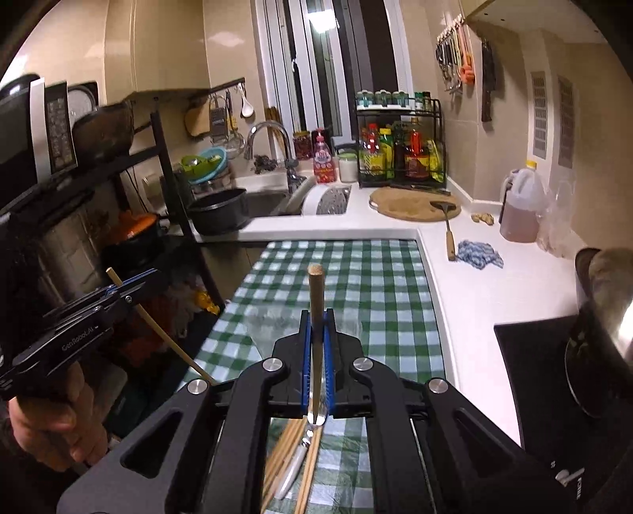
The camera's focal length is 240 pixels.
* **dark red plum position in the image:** Not visible
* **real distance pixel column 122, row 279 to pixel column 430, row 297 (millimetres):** 924
